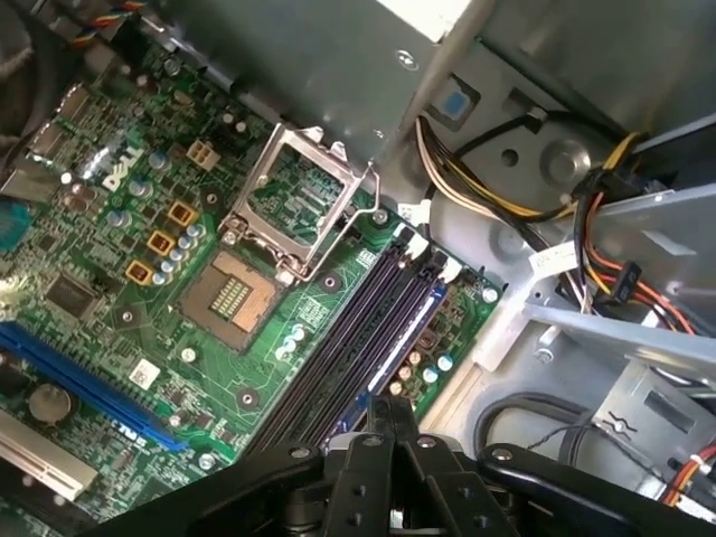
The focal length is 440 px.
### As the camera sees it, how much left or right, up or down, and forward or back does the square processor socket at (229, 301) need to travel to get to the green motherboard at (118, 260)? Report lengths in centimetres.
5.8 cm to the left, 2.2 cm up and 0.3 cm back

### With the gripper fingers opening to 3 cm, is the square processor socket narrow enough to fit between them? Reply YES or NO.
NO

